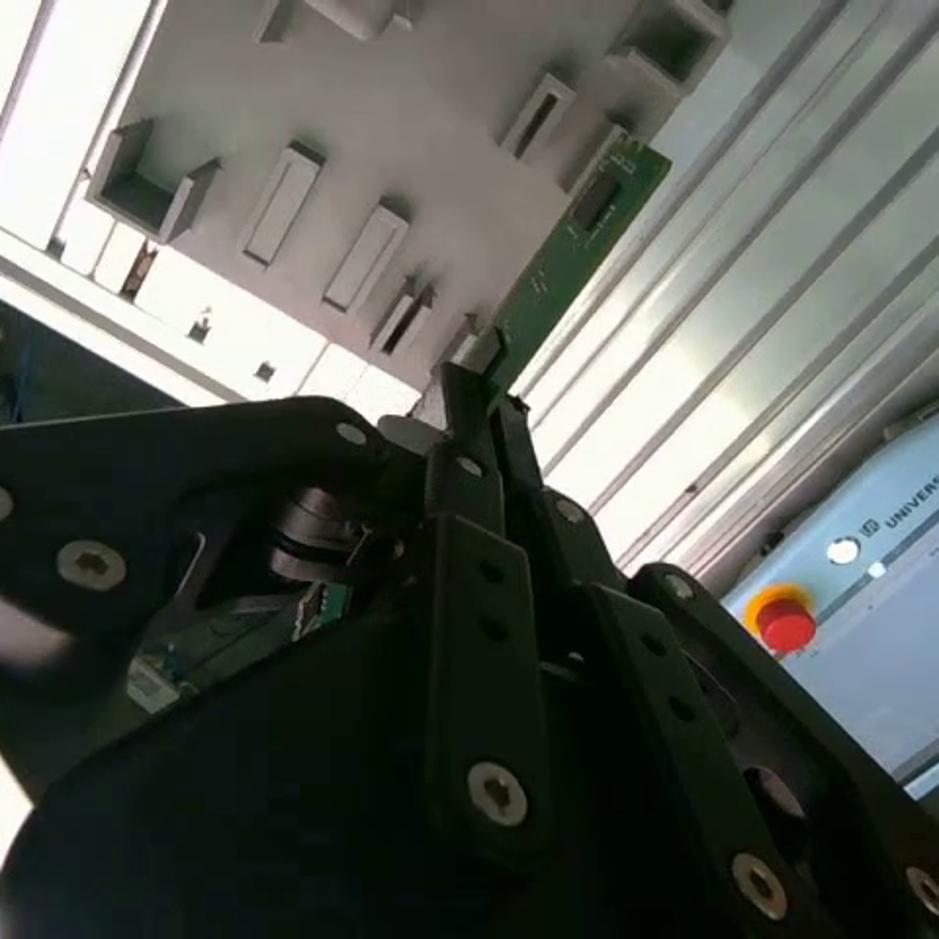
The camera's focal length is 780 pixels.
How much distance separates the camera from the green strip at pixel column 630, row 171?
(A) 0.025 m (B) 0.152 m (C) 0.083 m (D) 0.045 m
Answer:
(B) 0.152 m
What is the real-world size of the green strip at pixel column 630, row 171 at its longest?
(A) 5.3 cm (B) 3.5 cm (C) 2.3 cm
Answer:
(A) 5.3 cm
